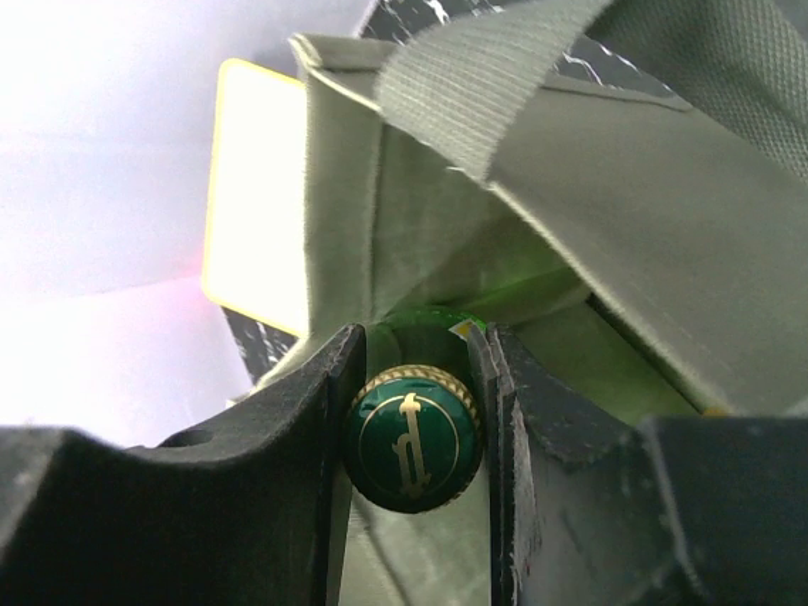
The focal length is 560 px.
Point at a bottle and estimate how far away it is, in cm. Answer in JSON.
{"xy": [412, 427], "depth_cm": 10.8}
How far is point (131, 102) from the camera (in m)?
0.589
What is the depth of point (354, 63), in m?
0.178
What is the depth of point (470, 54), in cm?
13.1
